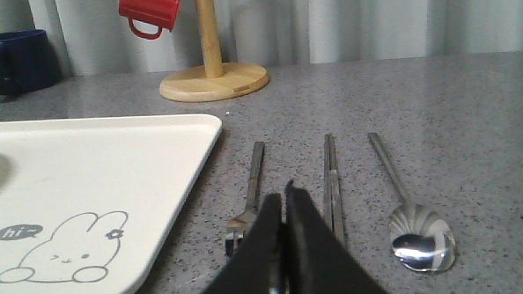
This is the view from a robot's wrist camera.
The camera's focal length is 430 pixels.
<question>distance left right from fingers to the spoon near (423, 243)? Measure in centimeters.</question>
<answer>Right: 7.8 cm</answer>
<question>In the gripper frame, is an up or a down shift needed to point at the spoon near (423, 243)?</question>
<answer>Down</answer>
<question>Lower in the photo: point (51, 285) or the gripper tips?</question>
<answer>Point (51, 285)</answer>
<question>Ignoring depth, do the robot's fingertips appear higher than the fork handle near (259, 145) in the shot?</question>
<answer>No</answer>
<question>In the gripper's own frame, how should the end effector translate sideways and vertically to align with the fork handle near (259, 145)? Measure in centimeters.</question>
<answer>Left: 2.3 cm / down: 10.7 cm</answer>
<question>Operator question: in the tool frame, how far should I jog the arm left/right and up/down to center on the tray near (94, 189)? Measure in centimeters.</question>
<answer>Left: 15.3 cm / down: 11.6 cm</answer>
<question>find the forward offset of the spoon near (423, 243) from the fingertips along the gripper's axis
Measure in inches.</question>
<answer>Approximately 4.2 in</answer>
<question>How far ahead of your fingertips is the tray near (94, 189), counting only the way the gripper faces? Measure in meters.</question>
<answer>Approximately 0.206 m</answer>
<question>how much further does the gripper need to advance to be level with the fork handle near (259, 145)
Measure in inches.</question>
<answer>Approximately 10.5 in</answer>
